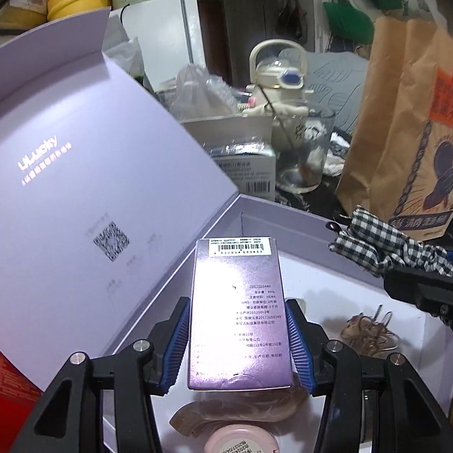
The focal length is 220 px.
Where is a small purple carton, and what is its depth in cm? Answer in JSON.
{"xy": [239, 341], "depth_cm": 10.0}
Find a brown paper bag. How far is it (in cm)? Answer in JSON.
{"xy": [413, 136], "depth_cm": 11.5}
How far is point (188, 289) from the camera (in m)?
0.168
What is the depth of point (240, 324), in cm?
10.6
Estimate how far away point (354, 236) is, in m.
0.108
